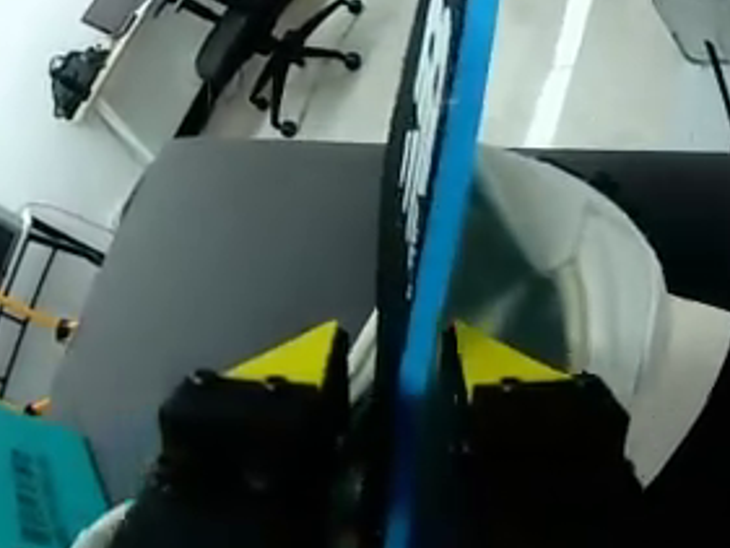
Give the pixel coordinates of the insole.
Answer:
[427,172]

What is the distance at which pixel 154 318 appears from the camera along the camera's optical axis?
527mm

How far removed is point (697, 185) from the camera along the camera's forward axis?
0.616 ft

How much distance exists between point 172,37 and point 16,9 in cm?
93.5

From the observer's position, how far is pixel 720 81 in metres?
0.72

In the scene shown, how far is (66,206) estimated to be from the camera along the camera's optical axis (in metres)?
2.71

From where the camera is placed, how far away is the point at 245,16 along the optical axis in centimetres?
193.6

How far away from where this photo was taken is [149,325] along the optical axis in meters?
0.53

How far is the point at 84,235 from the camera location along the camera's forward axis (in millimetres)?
2798

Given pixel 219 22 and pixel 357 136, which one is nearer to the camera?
pixel 357 136

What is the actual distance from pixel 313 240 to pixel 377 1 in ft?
6.68

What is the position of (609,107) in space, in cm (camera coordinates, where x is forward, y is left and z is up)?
(110.1, -55.1, 35.2)

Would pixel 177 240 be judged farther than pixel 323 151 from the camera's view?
Yes

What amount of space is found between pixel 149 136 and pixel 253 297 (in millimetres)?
2772

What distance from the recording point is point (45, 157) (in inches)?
101.21

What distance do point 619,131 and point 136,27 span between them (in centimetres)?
216.6

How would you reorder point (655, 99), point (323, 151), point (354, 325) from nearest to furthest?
point (354, 325), point (323, 151), point (655, 99)

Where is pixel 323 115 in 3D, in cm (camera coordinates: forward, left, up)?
(204.0, 16.2, 60.5)
